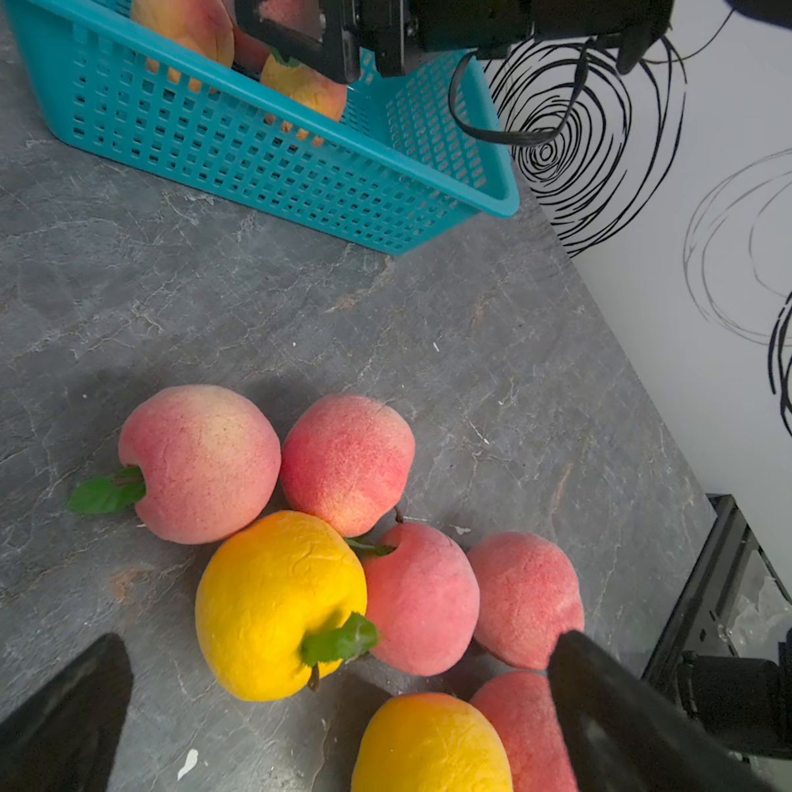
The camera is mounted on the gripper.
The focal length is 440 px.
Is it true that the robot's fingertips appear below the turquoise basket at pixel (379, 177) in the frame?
yes
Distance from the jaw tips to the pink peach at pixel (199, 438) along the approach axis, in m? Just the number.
0.102
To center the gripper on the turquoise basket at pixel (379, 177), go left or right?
right
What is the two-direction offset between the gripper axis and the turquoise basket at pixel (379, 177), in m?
right by 0.028, up by 0.079
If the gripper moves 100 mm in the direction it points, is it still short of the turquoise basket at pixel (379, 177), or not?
yes
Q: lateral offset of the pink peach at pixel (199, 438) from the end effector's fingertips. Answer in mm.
left by 60
